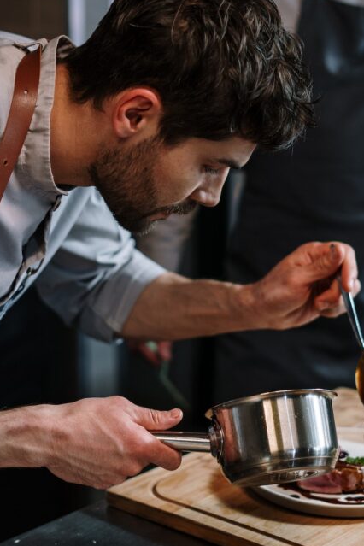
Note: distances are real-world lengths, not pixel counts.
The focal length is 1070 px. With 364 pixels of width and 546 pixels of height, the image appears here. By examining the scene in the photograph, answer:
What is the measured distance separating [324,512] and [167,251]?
1.14 m

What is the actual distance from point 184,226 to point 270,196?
0.21 m

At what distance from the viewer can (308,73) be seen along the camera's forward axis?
1520 millimetres

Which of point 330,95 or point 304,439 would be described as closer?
point 304,439

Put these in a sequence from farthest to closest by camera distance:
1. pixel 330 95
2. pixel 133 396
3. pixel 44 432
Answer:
pixel 133 396 > pixel 330 95 > pixel 44 432

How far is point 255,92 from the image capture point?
1402 mm

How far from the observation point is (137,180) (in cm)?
149

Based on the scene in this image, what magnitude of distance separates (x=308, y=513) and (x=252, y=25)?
66 cm

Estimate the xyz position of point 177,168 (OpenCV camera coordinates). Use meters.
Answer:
(-0.01, -0.14, 1.48)

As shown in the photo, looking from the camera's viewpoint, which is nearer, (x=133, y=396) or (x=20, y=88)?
(x=20, y=88)

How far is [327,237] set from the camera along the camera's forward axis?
2.42 m

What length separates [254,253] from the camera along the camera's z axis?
251 centimetres

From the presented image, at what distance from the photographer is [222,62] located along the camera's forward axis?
4.55ft

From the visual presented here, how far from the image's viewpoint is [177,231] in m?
2.47

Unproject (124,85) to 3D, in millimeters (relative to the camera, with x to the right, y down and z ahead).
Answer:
(-77, -251, 1420)

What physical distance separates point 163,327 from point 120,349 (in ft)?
4.30

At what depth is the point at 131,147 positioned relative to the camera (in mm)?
1466

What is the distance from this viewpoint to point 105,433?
1305 mm

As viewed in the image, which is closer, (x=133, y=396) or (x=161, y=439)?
(x=161, y=439)

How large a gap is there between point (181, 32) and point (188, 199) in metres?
0.26

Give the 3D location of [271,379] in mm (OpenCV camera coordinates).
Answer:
(202, 242, 2427)

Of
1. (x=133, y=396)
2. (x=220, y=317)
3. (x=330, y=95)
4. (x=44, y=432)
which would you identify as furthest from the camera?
(x=133, y=396)

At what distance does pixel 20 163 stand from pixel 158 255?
3.46 feet
